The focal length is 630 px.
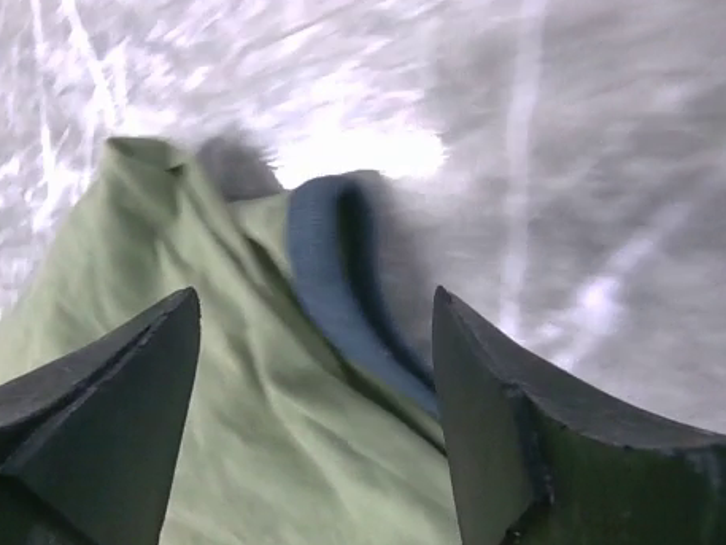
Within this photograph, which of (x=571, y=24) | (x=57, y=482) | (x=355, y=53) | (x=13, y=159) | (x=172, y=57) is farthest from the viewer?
(x=13, y=159)

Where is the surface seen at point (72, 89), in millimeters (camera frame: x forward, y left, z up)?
(249, 121, 76)

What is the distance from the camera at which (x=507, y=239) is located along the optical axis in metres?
0.21

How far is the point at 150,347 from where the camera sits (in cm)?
11.1

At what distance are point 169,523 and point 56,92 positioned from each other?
0.18 m

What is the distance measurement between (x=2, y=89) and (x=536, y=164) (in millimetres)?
226

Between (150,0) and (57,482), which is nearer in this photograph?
(57,482)

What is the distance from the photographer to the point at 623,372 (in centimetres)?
20.8

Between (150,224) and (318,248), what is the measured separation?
0.06 meters

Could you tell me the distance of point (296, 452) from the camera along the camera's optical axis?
8.93 inches

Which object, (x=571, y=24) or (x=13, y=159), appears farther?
(x=13, y=159)

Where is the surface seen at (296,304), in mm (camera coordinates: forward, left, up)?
(210, 23, -10)

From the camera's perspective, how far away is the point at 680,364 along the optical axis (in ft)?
0.66

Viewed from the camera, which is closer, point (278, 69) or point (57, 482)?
point (57, 482)

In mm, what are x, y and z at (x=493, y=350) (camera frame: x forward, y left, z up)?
(107, -22, -13)

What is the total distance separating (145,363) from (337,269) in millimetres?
97

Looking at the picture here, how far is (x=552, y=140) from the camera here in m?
0.20

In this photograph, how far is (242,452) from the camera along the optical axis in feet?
0.76

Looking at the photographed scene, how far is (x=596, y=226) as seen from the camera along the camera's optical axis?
20.0 cm

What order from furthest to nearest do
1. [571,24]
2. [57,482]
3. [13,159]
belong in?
[13,159]
[571,24]
[57,482]

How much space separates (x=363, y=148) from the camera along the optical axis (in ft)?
0.71

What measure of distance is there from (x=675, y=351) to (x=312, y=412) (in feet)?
0.39

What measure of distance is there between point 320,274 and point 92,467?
0.12m
